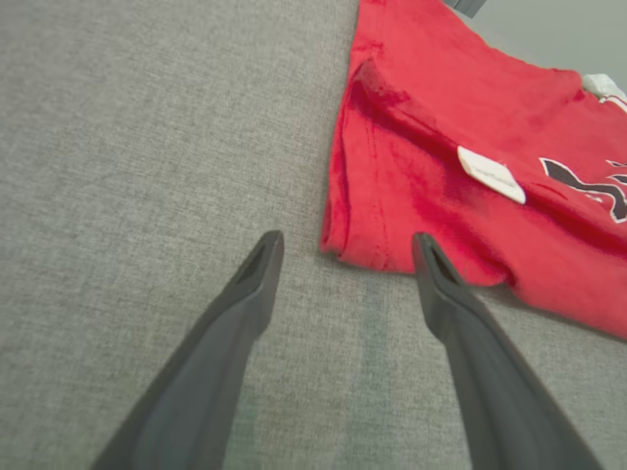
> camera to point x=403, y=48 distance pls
19.4 centimetres
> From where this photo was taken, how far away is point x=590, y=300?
14.5 centimetres
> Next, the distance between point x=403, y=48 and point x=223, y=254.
17.2 centimetres
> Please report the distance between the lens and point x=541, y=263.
13.7 centimetres
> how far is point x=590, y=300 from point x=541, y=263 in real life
3.8 centimetres
